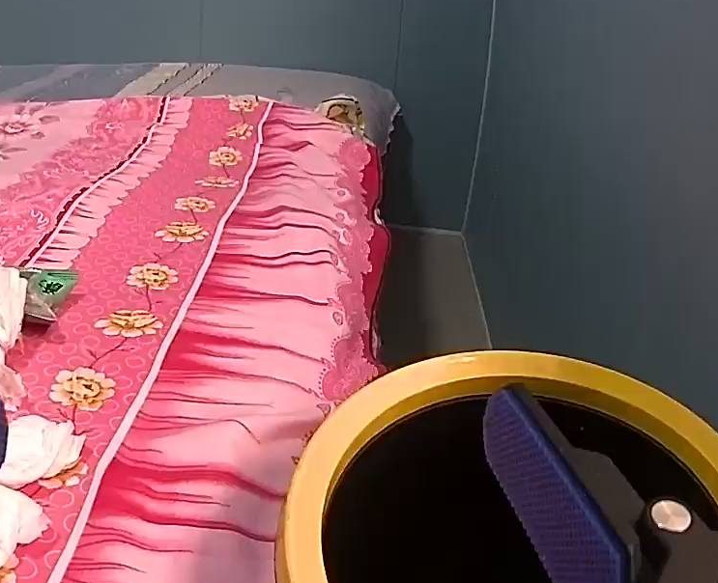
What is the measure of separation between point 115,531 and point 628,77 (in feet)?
2.58

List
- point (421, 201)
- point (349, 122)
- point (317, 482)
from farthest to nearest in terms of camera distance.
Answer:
1. point (421, 201)
2. point (349, 122)
3. point (317, 482)

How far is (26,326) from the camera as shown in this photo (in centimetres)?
45.8

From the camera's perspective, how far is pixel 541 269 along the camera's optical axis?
3.578 ft

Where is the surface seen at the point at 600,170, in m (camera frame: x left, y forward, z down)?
(-0.369, 0.831, -0.169)

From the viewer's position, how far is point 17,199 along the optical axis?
2.106 ft

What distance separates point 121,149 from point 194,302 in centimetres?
45.9

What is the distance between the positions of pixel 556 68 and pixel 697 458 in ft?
2.97

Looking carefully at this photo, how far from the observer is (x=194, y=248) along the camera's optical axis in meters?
0.61

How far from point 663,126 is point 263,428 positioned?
56.5 centimetres

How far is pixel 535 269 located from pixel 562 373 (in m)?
0.79

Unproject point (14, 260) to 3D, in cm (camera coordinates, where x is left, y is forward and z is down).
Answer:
(35.9, 54.9, -2.6)

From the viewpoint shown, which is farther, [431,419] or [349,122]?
[349,122]

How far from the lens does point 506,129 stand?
1439mm

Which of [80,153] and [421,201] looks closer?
[80,153]

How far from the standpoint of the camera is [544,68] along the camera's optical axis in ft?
3.69

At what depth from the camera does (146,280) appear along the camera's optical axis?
545 millimetres

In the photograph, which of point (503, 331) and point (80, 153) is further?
point (503, 331)

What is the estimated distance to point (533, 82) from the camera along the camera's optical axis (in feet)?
3.93

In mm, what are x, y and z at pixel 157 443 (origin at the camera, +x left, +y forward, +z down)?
(127, 363, 102)

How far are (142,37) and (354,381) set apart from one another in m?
1.60

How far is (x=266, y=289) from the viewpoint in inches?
21.94

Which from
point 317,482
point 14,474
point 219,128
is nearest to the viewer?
point 317,482
